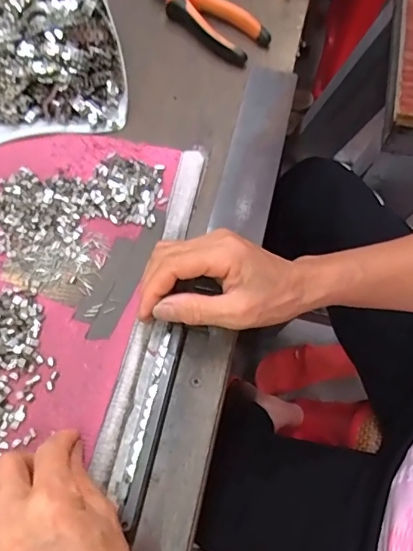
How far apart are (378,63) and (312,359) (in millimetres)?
588

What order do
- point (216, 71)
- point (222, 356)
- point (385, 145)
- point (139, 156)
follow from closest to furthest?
point (222, 356), point (139, 156), point (216, 71), point (385, 145)

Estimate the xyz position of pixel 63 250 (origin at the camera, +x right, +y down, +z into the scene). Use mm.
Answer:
(-119, -21, 400)

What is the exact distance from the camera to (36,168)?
43.6 centimetres

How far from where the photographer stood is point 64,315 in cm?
38.0

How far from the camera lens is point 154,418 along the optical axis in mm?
331

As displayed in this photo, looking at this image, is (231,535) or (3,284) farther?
(231,535)

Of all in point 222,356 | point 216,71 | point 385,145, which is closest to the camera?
point 222,356

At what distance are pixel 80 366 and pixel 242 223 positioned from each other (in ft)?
0.592

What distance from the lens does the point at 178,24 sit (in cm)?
51.7

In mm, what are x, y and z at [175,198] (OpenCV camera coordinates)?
(-28, -68, 420)

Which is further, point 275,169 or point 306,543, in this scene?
point 306,543

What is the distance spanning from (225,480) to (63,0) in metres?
0.524

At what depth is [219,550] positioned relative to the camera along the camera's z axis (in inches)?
20.68

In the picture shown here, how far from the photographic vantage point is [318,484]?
0.554 meters

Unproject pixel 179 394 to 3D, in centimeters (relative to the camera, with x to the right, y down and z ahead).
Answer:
(-2.1, 9.1, 36.8)

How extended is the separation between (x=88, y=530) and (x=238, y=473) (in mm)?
329

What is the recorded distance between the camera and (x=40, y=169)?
435 mm

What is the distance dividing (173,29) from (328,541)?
57.7 centimetres

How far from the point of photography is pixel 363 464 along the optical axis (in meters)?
0.565

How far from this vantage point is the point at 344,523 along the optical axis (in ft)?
1.728

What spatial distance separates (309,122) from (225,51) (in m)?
0.502
